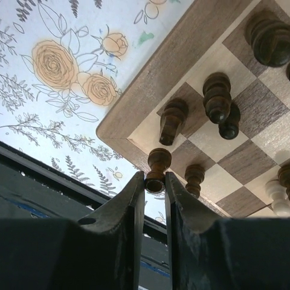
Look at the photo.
[request] What about the board at (160, 79), within 4 in of the jaw tips? (Y/N)
[reply] Y.
[request] In this image, is the dark pawn at (158, 165) less than 0.9 in from the tips of the fingers? (Y/N)
[reply] Y.
